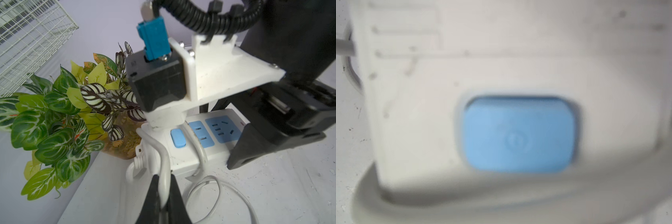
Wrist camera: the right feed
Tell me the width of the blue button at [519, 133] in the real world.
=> Best guess: 1.5 cm.
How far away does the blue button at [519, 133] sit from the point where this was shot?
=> Roughly 5.2 cm.
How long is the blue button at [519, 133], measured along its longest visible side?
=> I'd say 2.3 cm.
